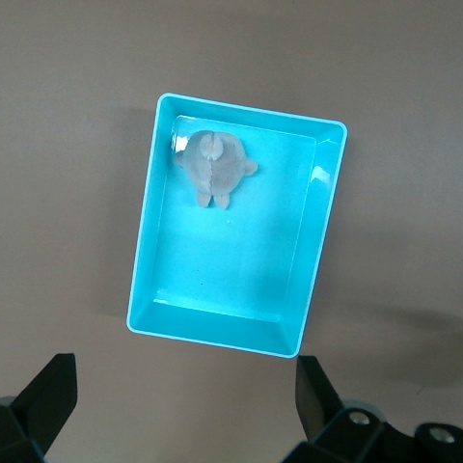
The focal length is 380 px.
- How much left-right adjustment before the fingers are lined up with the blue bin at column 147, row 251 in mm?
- left by 81 mm
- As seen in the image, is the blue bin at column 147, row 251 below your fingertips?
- no
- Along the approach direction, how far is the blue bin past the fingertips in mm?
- 384 mm
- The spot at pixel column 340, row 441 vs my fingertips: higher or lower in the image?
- lower
